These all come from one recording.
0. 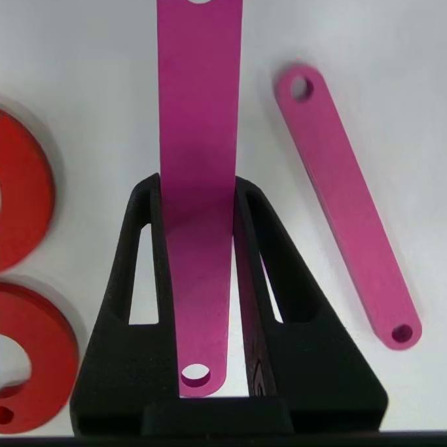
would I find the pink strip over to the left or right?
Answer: Right.
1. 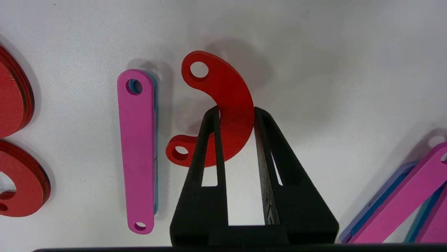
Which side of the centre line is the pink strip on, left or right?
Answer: Left.
